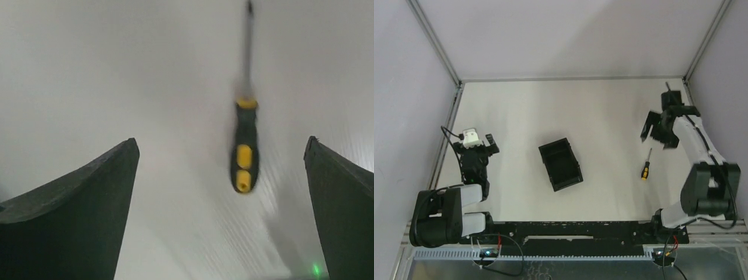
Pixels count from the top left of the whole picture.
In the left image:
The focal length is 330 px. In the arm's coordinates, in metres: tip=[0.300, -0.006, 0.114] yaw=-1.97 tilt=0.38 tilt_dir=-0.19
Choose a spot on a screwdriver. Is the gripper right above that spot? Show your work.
Screwdriver: at (244, 148)
Going straight down, the gripper lands at: (233, 60)
Error right in the picture ≈ 0.010 m
Error up in the picture ≈ -0.067 m
Picture right, in the arm's axes = (cos(yaw), sin(yaw)) = (cos(-1.97), sin(-1.97)) = (-0.389, -0.921)
Picture up, in the arm's axes = (-sin(yaw), cos(yaw)) = (0.921, -0.389)
Move = error right · picture right + error up · picture up = 0.010 · (-0.389, -0.921) + (-0.067) · (0.921, -0.389) = (-0.066, 0.017) m
Goal = tip + move = (0.300, -0.006) + (-0.066, 0.017) = (0.234, 0.011) m
Length of the move = √((-0.066)² + 0.017²) = 0.068 m
Lined up (within 0.02 m)? 0.068 ≥ 0.02, so no
